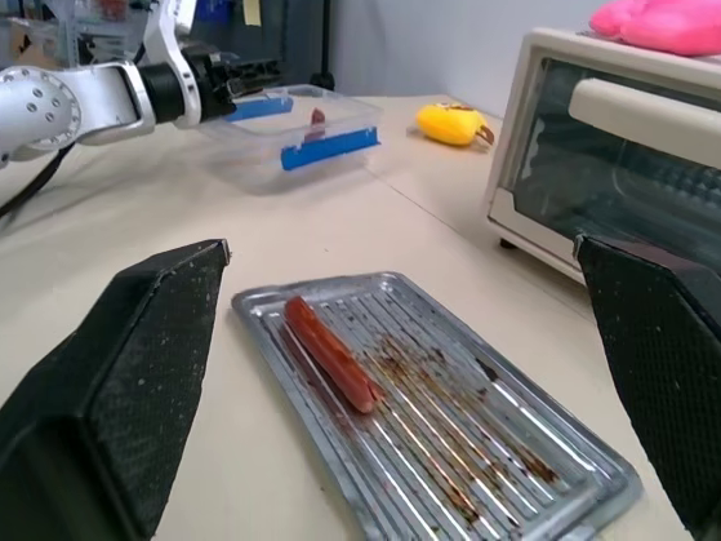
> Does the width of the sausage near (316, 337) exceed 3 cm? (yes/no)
no
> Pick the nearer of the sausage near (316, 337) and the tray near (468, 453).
the tray
